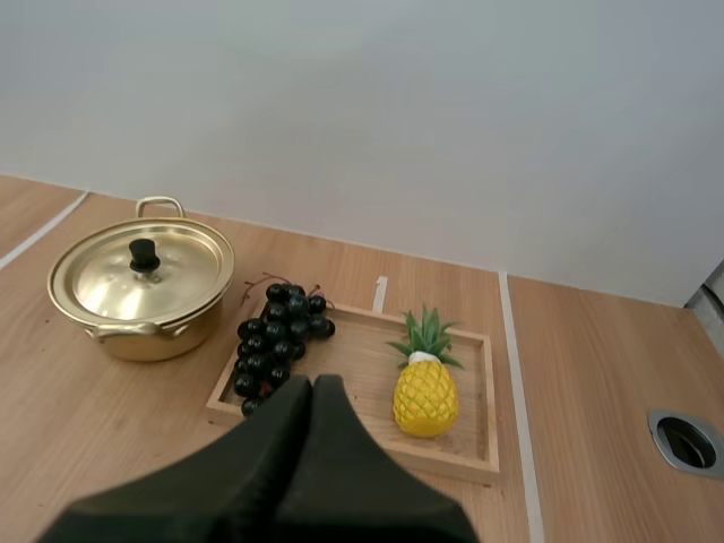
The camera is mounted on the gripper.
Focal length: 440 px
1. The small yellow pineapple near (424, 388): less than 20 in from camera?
yes
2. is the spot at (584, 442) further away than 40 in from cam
no
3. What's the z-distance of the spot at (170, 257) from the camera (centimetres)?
I'd estimate 45.3 cm.
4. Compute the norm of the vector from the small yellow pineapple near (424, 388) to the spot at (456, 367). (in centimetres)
They're about 10.5 cm apart.
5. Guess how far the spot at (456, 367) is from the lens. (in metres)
0.473 m from the camera.
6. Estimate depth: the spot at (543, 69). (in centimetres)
I'd say 44.7 cm.
